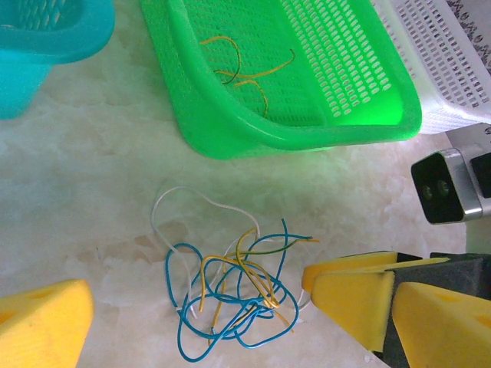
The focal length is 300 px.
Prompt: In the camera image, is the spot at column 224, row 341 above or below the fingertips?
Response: In the camera image, the spot at column 224, row 341 is below the fingertips.

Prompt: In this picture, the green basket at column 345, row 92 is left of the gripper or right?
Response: Right, no doubt.

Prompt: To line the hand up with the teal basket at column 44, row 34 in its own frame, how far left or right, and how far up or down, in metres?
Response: Shift 0.076 m to the left and 0.074 m up.

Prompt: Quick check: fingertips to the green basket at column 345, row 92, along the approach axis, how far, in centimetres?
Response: Around 29.8 cm to go.

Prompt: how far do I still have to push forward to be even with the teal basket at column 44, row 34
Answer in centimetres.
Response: Still 5.8 cm.

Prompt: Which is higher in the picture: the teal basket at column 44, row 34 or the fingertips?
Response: The teal basket at column 44, row 34 is higher in the picture.

